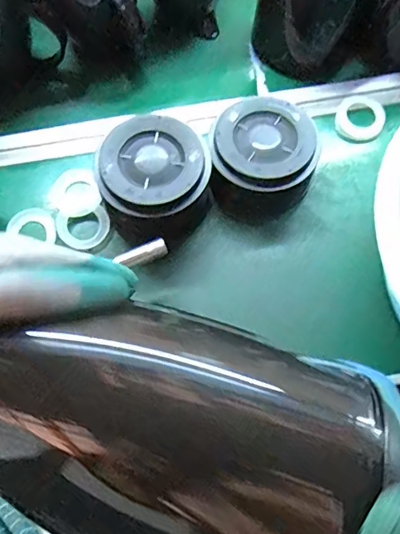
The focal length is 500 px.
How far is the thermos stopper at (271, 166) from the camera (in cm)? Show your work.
Opposite edges: (260, 96), (260, 221)
Physical size ≈ 14.2 cm
Size in pixels = 221 - 96 = 125 px
Depth = focal length * physical size / size in pixels = 500 * 14.2 / 125 = 56.8 cm
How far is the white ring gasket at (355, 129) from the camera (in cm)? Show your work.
Opposite edges: (334, 119), (386, 119)
Physical size ≈ 6.4 cm
Size in pixels = 386 - 334 = 52 px
Depth = focal length * physical size / size in pixels = 500 * 6.4 / 52 = 61.5 cm
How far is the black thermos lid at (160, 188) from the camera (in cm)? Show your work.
Opposite edges: (143, 115), (143, 243)
Physical size ≈ 14.3 cm
Size in pixels = 243 - 115 = 128 px
Depth = focal length * physical size / size in pixels = 500 * 14.3 / 128 = 55.9 cm
